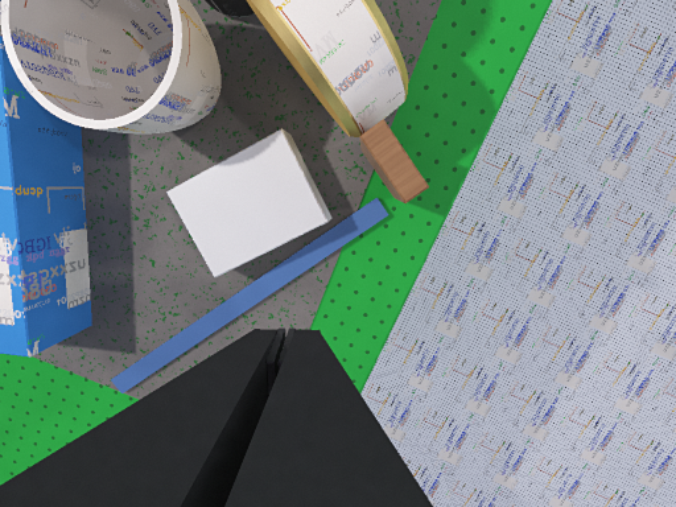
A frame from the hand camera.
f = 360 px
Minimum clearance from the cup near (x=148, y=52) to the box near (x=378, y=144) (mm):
80 millimeters
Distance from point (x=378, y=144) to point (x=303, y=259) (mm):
100 millimeters
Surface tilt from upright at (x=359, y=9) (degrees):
74°
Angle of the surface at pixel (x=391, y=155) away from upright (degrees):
90°
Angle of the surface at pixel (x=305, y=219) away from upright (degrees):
90°
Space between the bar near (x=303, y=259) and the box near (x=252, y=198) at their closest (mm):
5 millimeters
